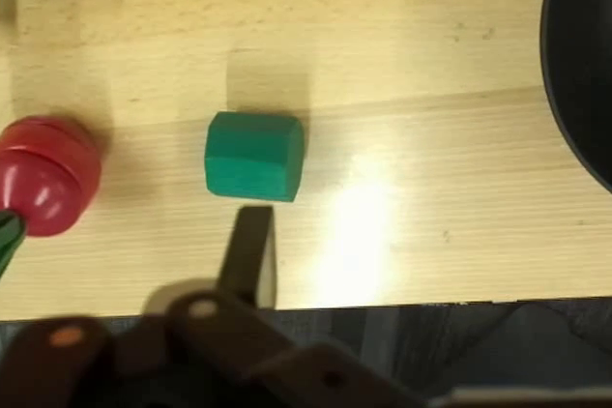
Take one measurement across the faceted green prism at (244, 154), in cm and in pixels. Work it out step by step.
True span ~ 4.5 cm
Edges: (204, 152), (304, 158)
Apparent span = sqrt((304 - 204)**2 + (158 - 152)**2) = 100 px
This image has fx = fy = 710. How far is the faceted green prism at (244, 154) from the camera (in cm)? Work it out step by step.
Distance = focal length * true span / apparent span = 710 * 4.5 / 100 = 31.9 cm
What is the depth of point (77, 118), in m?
0.351
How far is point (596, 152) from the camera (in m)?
0.258
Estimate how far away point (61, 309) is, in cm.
43.1
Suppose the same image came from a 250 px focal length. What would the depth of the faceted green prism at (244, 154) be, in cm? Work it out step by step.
Distance = focal length * true span / apparent span = 250 * 4.5 / 100 = 11.2 cm
